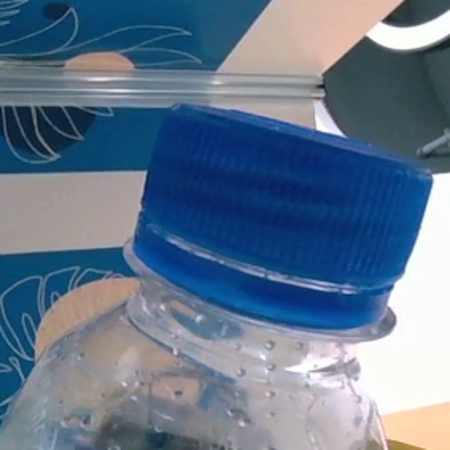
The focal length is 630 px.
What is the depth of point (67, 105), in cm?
90.1
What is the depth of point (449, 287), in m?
2.09
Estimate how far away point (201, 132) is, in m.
0.08
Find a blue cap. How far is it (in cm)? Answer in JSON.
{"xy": [287, 223], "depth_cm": 7.5}
